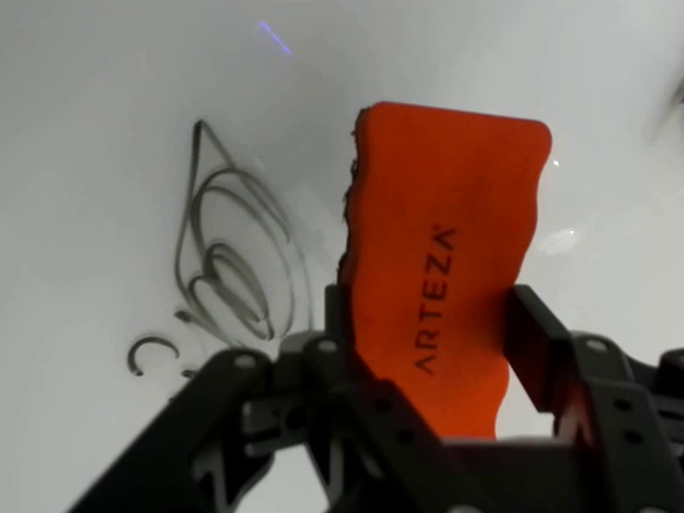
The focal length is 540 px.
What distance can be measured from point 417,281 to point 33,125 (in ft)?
0.81

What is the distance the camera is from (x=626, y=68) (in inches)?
9.28

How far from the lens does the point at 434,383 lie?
0.535ft

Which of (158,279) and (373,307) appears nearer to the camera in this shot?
(373,307)

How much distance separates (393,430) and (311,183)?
0.634 feet

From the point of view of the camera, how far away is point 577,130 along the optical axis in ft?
0.80

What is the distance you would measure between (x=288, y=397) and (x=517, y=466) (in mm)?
48

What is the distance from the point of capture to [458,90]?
0.25 m

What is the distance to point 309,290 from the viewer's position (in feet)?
0.92

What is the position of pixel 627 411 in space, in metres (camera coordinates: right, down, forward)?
(0.050, 0.027, 0.096)

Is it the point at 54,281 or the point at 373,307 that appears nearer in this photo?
the point at 373,307

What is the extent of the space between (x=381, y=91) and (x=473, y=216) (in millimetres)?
125

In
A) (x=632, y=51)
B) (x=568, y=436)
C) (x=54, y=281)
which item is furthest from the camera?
(x=54, y=281)

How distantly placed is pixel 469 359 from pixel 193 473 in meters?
0.10

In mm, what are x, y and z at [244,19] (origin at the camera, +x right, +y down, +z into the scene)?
(-47, -115, 260)

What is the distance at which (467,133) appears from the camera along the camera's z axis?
0.480ft

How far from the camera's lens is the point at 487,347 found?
0.16 meters

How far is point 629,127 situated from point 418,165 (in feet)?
0.47

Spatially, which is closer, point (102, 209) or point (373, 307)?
point (373, 307)

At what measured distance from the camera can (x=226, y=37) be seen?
0.862ft

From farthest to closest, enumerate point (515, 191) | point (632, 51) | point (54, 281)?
point (54, 281) → point (632, 51) → point (515, 191)

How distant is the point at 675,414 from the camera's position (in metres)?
0.12

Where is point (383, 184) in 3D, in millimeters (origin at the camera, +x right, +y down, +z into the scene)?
(11, -20, 148)
